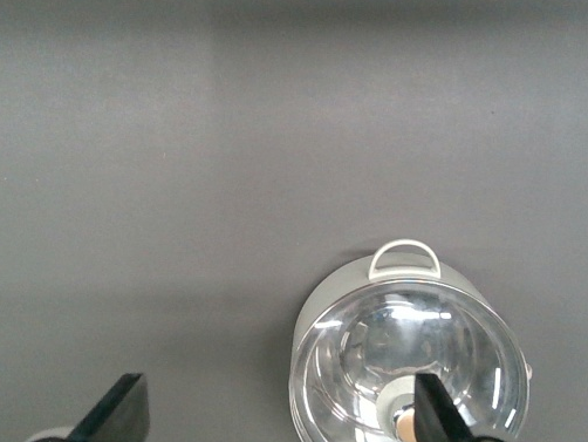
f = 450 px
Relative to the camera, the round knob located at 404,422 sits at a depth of 0.39 metres.
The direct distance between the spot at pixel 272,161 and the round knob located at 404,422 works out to 0.33 metres.
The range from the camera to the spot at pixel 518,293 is 0.56 metres.
